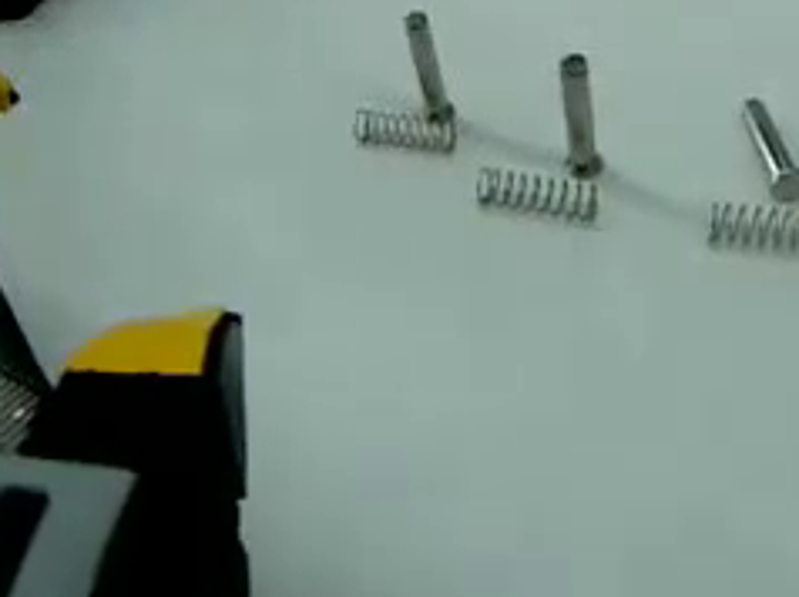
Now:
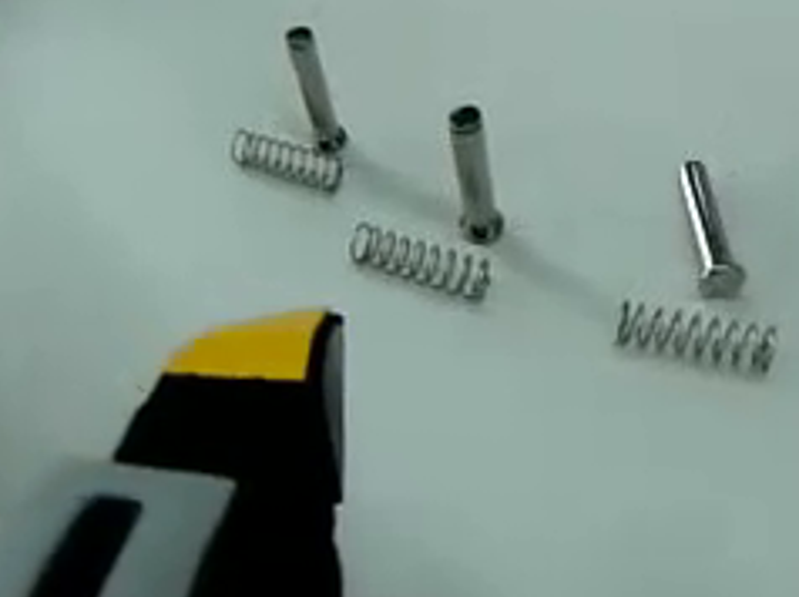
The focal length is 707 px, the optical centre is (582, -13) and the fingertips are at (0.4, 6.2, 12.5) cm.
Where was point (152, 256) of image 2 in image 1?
[290, 220]
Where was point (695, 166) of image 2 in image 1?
[755, 103]
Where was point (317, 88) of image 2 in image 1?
[430, 66]
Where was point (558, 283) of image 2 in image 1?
[648, 202]
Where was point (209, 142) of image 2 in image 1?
[332, 123]
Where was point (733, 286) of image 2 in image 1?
out of view
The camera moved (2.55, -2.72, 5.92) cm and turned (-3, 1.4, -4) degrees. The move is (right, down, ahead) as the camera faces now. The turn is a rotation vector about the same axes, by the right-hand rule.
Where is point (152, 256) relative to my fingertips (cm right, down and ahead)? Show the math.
Match in image 1: (290, 220)
Lens distortion: too large to triangulate
Depth by eye ≈ 22.8 cm
Right of the camera ≈ -17.1 cm
Down from the camera ≈ 10.7 cm
Offset = (right, down, depth) − fingertips = (-17.1, 10.7, 22.8) − (0.4, 6.2, 12.5) = (-17.5, 4.5, 10.3) cm
Would the fingertips close on that exact spot? no
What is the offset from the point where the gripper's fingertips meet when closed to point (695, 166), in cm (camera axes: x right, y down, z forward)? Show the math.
Match in image 1: (755, 103)
Lens distortion: small
Corrected for the turn = (755, 103) rotated by (3, -1.4, 4) degrees = (728, 76)
Shift in y = 76 − 166 = -90 px
Pixels from centre = 76 − (-13) = 89 px
Depth = (focal length × move down − pixels from centre × move ahead) / shift = (707 × (-2.72) − 89 × 5.92) / (-90) = (-1923.04 − 526.88) / (-90) = -2449.92 / (-90) = 27.2 cm
Right of the camera ≈ 4.5 cm
Down from the camera ≈ 7.1 cm
Offset = (right, down, depth) − fingertips = (4.5, 7.1, 27.2) − (0.4, 6.2, 12.5) = (4.1, 0.9, 14.7) cm
Would the fingertips close on that exact spot? no
